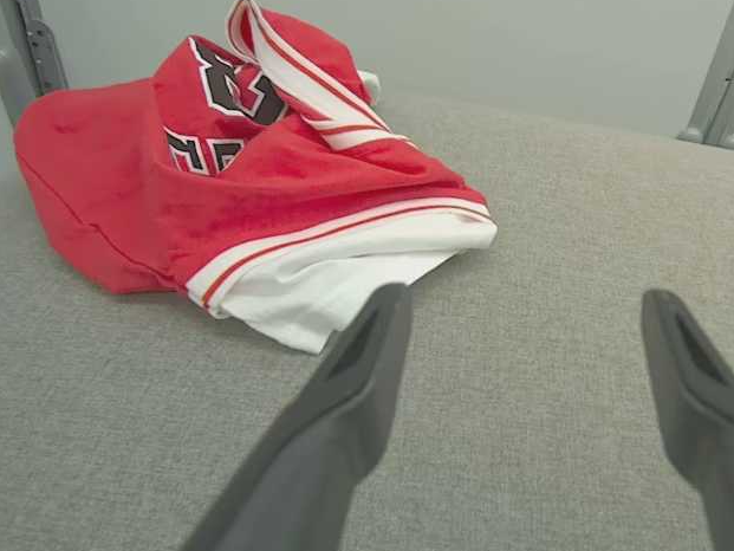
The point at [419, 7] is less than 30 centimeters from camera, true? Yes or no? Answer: No
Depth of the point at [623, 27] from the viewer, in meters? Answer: 0.751 meters
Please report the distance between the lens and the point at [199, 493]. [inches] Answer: 9.2 inches
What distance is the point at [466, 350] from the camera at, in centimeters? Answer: 27.3 centimeters
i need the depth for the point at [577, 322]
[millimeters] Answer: 285 millimeters
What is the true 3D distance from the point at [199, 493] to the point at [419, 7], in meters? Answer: 0.743 meters
